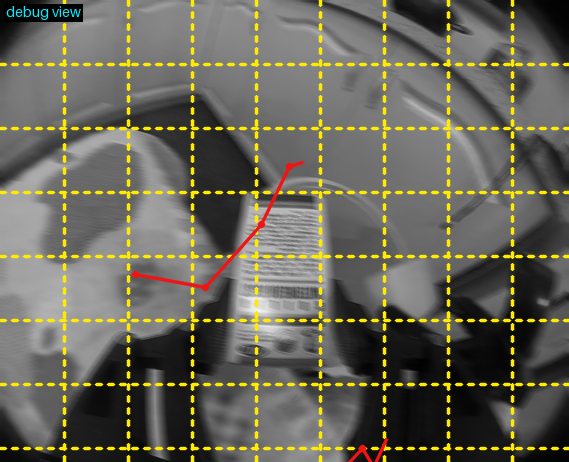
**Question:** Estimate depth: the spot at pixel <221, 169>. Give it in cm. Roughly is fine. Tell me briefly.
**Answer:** 85 cm or so.

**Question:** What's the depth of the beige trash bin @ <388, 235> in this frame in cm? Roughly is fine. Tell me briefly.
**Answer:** About 34 cm from the camera.

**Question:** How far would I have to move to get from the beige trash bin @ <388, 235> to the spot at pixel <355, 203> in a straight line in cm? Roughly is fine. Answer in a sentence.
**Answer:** My estimate is 8 cm.

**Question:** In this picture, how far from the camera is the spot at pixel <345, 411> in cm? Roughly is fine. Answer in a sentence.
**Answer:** That's 16 cm.

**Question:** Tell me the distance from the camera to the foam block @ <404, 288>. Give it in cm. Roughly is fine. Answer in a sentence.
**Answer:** It's roughly 16 cm from the lens.

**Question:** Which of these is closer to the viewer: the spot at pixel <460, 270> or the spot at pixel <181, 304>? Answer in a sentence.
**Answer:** It looks like the spot at pixel <181, 304> is nearer.

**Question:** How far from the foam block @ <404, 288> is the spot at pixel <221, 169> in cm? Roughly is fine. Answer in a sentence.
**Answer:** I'd say 83 cm.

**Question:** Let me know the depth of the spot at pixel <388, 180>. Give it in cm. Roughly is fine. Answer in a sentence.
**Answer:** The spot at pixel <388, 180> sits about 44 cm away.

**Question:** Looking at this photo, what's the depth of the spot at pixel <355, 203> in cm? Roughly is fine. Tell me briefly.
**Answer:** Close to 35 cm.

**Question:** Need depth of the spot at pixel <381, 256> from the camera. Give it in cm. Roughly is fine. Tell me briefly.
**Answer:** Somewhere near 35 cm.

